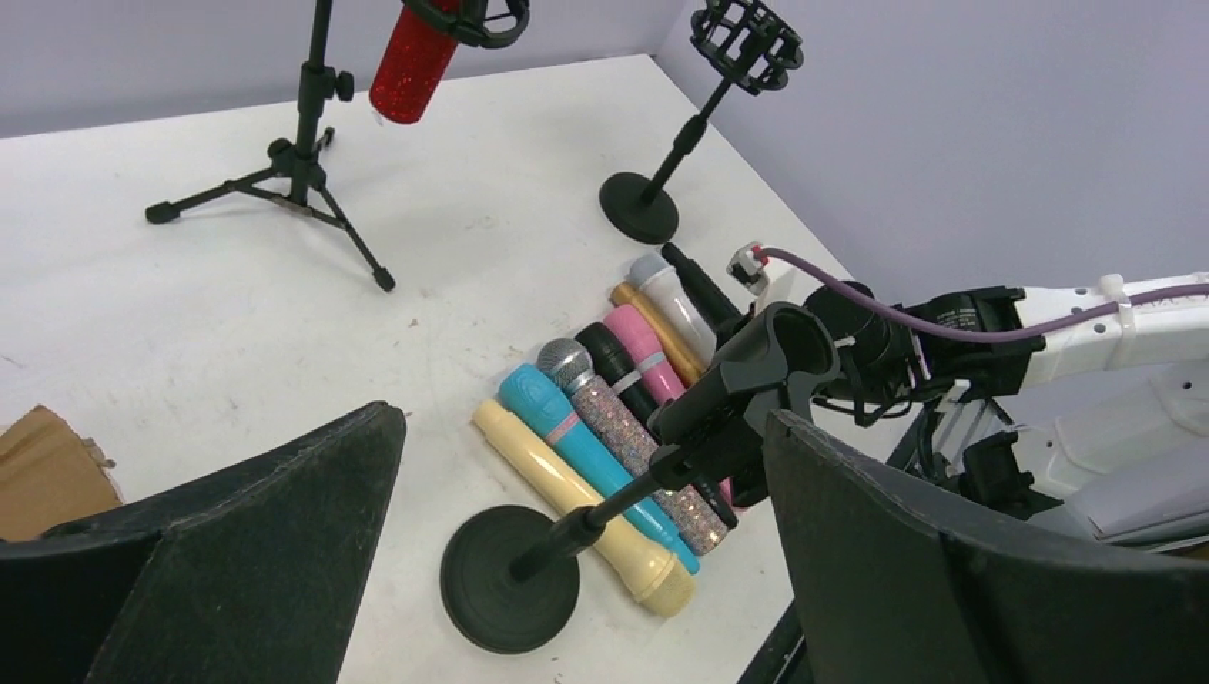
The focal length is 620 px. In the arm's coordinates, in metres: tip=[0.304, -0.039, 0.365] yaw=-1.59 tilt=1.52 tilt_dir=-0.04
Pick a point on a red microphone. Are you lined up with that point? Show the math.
Red microphone: pixel (417, 56)
Where the gripper would land, going straight down: (356, 656)
Offset right in the picture ≈ -0.071 m (measured in the arm's xy plane; from this camera angle, the point appears right of the landing spot)
Offset up in the picture ≈ 0.311 m
Picture right, in the arm's axes = (cos(yaw), sin(yaw)) = (cos(-1.59), sin(-1.59)) = (-0.019, -1.000)
Picture up, in the arm's axes = (-sin(yaw), cos(yaw)) = (1.000, -0.019)
Move = offset right × picture right + offset up × picture up = -0.071 × (-0.019, -1.000) + 0.311 × (1.000, -0.019) = (0.312, 0.065) m
New position = tip + move = (0.304, -0.039) + (0.312, 0.065) = (0.616, 0.026) m
Distance to move = √(0.312² + 0.065²) = 0.319 m
Lined up (within 0.02 m)? 0.319 ≥ 0.02, so no
